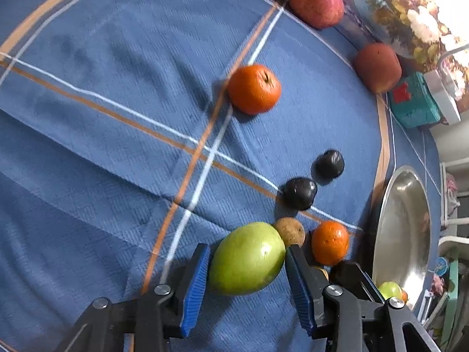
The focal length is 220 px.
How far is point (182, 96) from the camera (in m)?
0.14
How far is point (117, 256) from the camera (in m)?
0.11
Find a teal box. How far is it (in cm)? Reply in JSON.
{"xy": [414, 107], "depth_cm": 26.6}
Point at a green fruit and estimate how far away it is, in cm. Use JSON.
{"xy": [248, 259], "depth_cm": 11.0}
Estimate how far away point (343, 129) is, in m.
0.21
